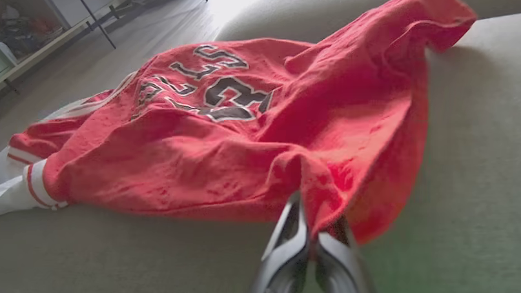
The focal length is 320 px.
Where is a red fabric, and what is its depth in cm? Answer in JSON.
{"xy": [328, 140], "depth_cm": 19.0}
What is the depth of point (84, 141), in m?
0.27
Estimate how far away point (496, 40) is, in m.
0.28
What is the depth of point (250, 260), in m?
0.18
